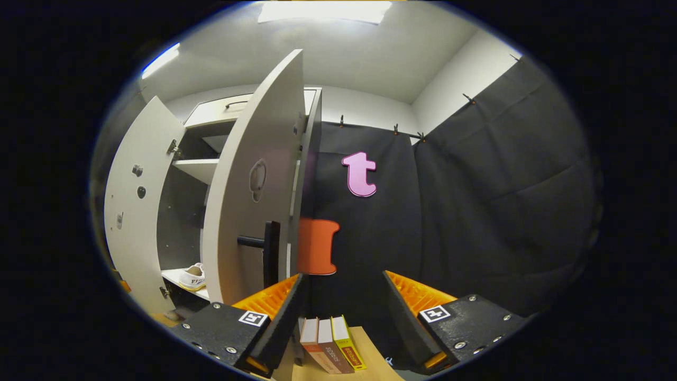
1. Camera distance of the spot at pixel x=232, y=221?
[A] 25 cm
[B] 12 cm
B
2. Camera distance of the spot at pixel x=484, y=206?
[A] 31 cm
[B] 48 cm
B
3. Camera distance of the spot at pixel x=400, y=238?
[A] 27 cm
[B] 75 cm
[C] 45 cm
B
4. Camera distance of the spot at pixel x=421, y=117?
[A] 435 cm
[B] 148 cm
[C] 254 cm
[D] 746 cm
B
